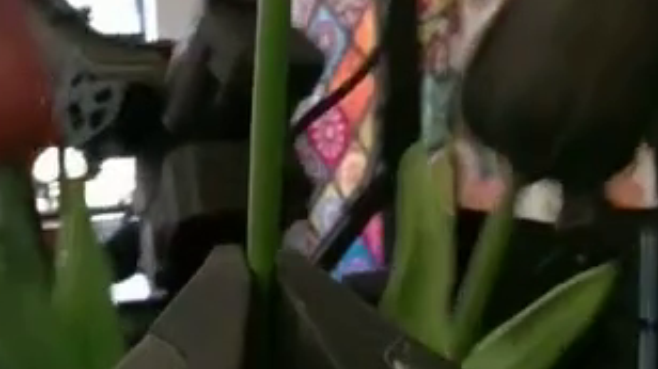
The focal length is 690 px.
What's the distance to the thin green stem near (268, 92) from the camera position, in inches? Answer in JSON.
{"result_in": 4.0}
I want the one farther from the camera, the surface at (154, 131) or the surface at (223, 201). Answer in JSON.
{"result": "surface at (154, 131)"}
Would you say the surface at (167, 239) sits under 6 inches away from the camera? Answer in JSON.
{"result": false}
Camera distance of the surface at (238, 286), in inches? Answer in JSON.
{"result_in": 3.4}
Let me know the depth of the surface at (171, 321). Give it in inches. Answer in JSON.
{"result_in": 3.0}
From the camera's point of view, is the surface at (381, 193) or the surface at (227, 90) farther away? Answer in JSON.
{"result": "surface at (381, 193)"}
